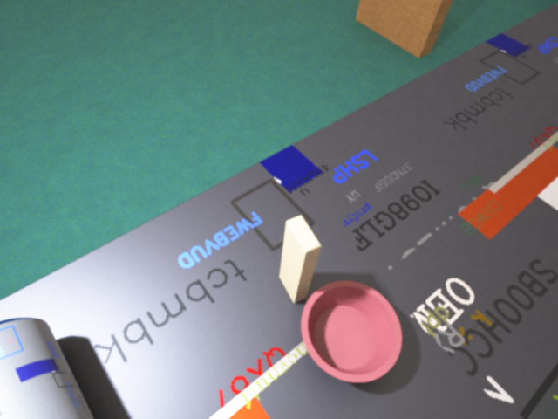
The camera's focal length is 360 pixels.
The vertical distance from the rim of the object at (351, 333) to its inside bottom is 2 cm.
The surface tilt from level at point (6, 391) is 10°.
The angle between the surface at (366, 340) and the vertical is 90°.
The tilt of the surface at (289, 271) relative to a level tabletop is 90°.
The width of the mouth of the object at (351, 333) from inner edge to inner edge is 6 cm.
